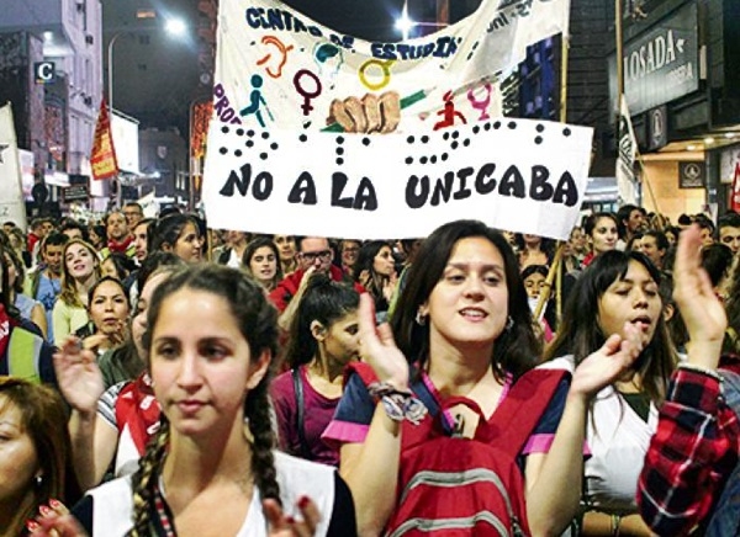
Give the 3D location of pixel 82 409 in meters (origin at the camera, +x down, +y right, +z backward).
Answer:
(0.45, -0.91, -3.67)

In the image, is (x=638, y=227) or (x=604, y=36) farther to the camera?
(x=604, y=36)

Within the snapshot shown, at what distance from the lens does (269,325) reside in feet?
10.0

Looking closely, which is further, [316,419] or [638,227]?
[638,227]

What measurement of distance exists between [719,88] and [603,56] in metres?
15.7

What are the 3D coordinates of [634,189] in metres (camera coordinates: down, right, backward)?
(-0.88, 2.92, -12.81)

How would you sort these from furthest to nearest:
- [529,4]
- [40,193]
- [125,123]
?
1. [125,123]
2. [40,193]
3. [529,4]

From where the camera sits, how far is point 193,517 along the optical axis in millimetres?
2805

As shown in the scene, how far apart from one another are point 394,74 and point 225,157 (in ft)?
4.62

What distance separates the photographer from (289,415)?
5219mm

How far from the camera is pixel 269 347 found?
10.0 feet

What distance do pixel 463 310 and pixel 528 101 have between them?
132 ft

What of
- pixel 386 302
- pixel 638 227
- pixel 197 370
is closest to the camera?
pixel 197 370

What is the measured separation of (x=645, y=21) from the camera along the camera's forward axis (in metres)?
25.1

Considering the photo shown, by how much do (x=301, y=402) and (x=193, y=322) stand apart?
2484 millimetres

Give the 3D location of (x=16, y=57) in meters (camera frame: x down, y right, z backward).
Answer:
(-8.77, -14.66, -48.09)

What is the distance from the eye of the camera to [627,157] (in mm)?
12266

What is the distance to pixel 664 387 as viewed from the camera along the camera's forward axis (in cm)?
472

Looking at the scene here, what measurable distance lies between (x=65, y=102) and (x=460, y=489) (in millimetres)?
56235

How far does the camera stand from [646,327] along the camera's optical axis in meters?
5.01

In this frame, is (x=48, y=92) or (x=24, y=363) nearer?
(x=24, y=363)

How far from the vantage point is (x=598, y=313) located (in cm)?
508

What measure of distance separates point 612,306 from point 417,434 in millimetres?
1821
